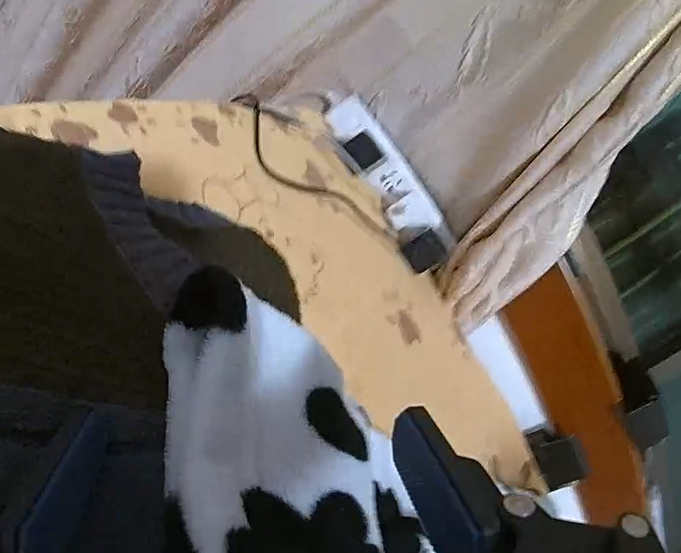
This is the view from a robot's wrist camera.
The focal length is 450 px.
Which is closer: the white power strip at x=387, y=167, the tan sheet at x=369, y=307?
The tan sheet, I think.
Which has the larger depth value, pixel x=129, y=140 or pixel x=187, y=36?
Pixel x=187, y=36.
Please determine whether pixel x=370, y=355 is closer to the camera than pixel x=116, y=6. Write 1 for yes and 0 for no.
1
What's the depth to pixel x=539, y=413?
Looks like 57.2 cm.
